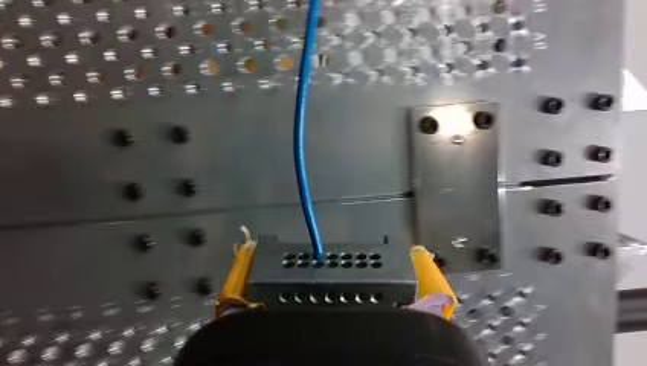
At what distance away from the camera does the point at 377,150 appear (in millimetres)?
263

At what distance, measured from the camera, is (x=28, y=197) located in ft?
0.85

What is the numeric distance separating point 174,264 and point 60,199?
0.07m

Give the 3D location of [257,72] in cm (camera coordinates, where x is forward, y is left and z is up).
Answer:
(25.1, 3.7, 6.7)

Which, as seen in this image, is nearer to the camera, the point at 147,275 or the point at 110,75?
the point at 110,75

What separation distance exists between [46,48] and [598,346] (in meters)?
0.37

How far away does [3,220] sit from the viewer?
0.853 ft

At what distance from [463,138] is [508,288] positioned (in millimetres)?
100

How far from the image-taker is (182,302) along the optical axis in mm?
275

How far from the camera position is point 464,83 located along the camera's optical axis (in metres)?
0.26

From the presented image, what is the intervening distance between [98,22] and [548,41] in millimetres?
243

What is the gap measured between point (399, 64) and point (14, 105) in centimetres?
21.0

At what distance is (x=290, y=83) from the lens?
253 mm

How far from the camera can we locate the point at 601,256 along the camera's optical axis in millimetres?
278

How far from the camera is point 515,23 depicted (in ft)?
0.83

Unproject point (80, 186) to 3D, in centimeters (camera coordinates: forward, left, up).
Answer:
(25.9, 13.7, 0.5)

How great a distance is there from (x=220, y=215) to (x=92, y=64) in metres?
0.10

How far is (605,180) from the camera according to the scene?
0.27 metres

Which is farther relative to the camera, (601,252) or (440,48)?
(601,252)

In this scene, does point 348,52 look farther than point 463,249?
No

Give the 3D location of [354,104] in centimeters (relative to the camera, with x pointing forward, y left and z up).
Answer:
(25.7, -1.6, 5.1)
